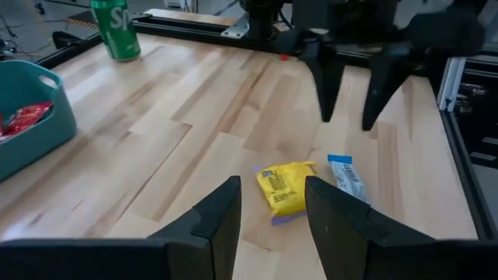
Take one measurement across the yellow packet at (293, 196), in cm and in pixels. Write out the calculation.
Real size: about 5.9 cm
Edge pixels: (284, 165), (300, 215)
Size in pixels = sqrt((300 - 284)^2 + (215 - 165)^2) = 52 px
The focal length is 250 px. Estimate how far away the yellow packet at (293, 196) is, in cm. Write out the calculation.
Depth = focal length * real size / size in pixels = 250 * 5.9 / 52 = 28.4 cm
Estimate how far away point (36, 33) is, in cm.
273.1
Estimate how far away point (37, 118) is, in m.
0.347
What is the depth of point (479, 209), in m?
0.280
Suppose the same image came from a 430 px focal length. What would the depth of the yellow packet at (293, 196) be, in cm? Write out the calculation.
Depth = focal length * real size / size in pixels = 430 * 5.9 / 52 = 48.8 cm
